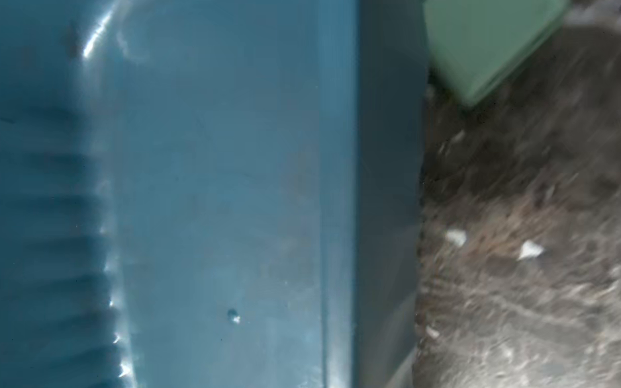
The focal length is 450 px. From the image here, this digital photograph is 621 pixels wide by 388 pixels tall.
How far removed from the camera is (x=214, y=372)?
0.161 m

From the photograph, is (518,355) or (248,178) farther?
(518,355)

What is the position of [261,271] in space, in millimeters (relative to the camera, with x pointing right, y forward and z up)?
(-16, 147, -25)

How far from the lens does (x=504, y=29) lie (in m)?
0.151

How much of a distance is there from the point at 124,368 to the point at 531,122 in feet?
0.621

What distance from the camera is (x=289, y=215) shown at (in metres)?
0.141

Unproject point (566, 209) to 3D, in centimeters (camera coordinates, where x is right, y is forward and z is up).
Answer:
(9.7, 16.5, -0.6)

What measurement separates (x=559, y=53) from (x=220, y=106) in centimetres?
12.1

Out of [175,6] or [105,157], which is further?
[105,157]

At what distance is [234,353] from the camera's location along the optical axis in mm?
156

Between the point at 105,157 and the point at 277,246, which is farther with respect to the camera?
the point at 105,157

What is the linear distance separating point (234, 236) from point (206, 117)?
37 millimetres

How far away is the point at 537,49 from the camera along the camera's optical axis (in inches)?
6.67

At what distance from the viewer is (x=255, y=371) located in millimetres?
152

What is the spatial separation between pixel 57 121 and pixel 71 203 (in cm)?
2.7

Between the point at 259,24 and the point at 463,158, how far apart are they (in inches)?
3.61

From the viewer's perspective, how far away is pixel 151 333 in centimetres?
17.7

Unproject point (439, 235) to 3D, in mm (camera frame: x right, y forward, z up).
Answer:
(55, 185, -17)

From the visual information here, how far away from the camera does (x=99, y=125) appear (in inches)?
6.90

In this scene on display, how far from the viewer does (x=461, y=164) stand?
181 millimetres
